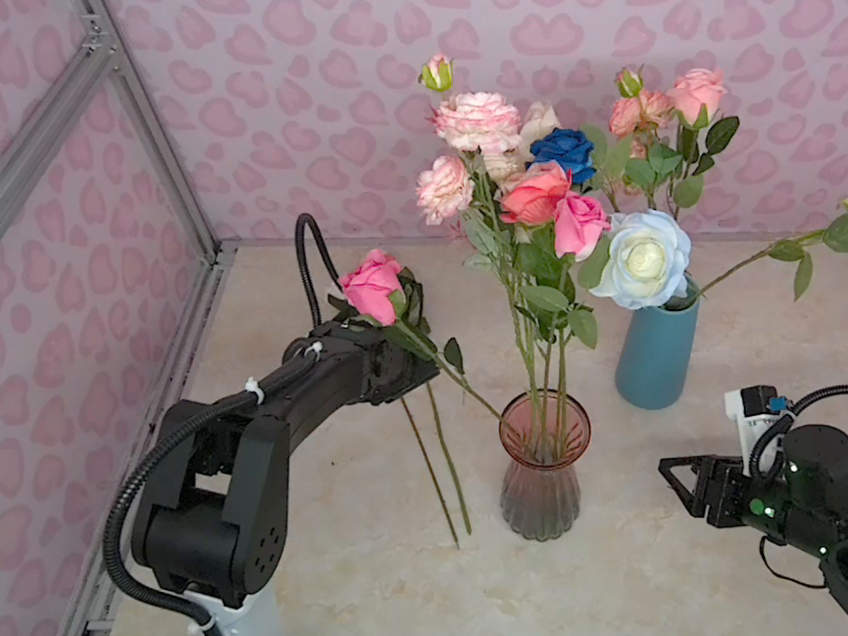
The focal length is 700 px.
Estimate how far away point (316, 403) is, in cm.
60.8
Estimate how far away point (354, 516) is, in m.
0.93
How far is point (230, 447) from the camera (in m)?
0.54
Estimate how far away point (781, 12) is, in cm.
96.0
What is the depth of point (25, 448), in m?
0.83
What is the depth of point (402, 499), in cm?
93.1
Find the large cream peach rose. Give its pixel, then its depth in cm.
(541, 120), 74.8 cm
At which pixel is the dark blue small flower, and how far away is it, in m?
(570, 148), 0.687 m
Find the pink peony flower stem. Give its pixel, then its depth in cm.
(472, 128), 60.6 cm
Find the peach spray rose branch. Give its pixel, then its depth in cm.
(507, 164), 71.5 cm
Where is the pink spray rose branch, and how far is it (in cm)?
(669, 155), 78.7 cm
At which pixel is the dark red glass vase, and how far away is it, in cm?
(544, 432), 79.8 cm
